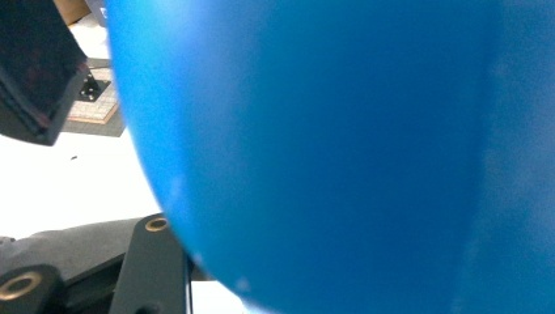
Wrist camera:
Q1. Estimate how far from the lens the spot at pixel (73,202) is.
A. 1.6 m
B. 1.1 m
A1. B

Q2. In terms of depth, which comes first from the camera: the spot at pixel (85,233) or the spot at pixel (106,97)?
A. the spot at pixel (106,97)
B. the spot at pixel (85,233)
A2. B

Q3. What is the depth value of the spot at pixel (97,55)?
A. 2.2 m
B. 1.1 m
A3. A

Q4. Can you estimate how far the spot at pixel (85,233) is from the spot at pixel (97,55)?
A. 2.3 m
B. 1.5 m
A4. A

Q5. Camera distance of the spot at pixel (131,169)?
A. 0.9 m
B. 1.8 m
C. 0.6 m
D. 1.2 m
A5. D

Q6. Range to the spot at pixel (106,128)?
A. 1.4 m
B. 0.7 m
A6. A

